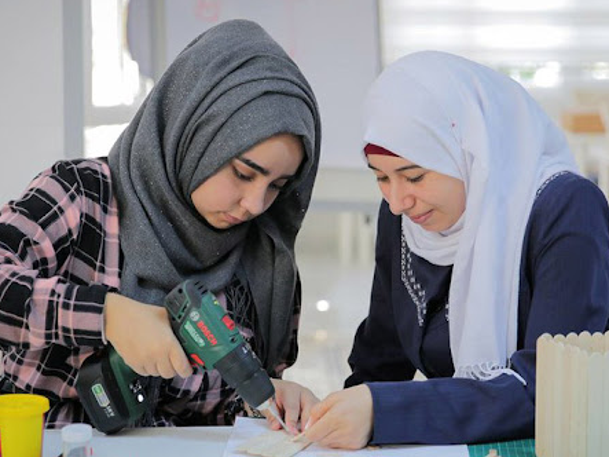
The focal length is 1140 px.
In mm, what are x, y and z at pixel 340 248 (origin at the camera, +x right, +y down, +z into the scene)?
(247, 138, 7883)

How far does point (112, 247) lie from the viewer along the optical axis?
193 cm

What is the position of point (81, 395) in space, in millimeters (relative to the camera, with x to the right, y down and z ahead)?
(-327, 245, 1685)

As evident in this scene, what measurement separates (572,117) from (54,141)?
18.8 ft

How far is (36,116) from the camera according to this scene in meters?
2.72

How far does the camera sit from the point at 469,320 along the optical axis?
1.81m

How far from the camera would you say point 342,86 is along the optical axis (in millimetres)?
3474

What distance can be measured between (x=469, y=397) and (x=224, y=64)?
0.68m

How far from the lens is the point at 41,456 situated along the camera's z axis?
1.57 meters

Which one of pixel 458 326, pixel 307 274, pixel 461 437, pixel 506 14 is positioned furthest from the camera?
pixel 506 14

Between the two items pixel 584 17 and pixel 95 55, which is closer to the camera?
pixel 95 55

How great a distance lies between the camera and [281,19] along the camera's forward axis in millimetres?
3474

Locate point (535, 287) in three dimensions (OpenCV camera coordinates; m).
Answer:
(0.36, 0.09, 1.77)

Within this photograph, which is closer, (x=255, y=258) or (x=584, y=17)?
(x=255, y=258)

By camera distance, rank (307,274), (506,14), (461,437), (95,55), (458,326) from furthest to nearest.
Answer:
(506,14)
(307,274)
(95,55)
(458,326)
(461,437)

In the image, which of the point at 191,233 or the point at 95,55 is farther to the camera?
the point at 95,55

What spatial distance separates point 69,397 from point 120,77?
1.39 m

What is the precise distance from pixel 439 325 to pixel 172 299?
1.85 ft

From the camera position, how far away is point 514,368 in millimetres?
1672

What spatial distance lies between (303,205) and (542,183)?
440 mm

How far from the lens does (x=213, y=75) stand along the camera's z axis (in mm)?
1871

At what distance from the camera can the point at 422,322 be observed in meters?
1.98

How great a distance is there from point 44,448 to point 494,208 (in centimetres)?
77
